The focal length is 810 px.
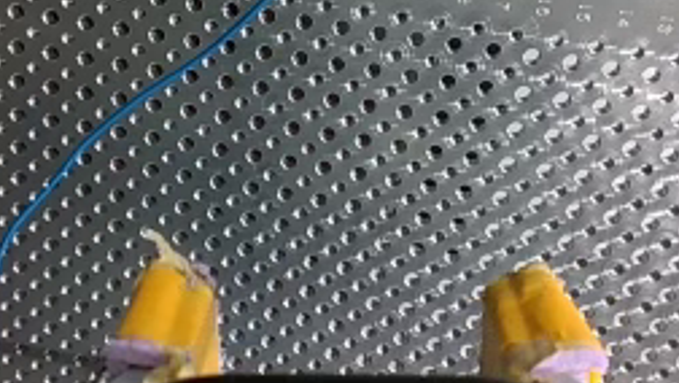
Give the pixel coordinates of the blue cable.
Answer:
(171, 76)

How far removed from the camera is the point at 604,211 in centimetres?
44.1

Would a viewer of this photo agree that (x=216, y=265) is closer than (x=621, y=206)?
No

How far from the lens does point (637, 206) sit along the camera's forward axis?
1.441ft

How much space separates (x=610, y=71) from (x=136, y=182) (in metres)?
0.272

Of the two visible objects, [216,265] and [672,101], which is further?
[216,265]

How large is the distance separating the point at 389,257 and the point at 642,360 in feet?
0.514

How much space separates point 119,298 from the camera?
506 mm

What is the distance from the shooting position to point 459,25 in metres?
0.414

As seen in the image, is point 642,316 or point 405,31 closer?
point 405,31

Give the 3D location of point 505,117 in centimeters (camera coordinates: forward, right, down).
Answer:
(42.9, 8.8, -3.9)

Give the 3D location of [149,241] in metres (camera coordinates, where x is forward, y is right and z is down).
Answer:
(0.488, -0.114, 0.030)

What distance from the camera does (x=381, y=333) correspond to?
489 mm

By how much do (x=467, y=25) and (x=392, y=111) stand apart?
61 mm

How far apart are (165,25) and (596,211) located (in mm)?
254

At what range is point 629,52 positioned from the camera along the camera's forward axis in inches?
16.05

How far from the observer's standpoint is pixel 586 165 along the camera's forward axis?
1.419 feet

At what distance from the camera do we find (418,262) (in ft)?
1.537
